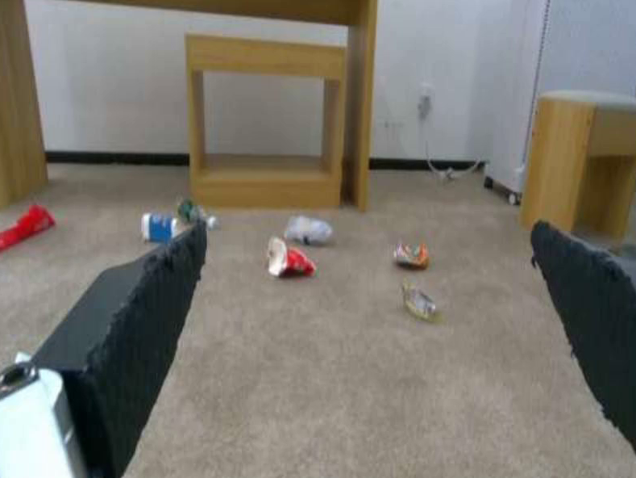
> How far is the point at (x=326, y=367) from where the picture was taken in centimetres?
76.8
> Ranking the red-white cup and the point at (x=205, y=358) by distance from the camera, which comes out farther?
red-white cup
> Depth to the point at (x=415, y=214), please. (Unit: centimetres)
156.3
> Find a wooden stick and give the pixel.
Not in the image
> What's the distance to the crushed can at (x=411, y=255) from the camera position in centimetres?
112.5
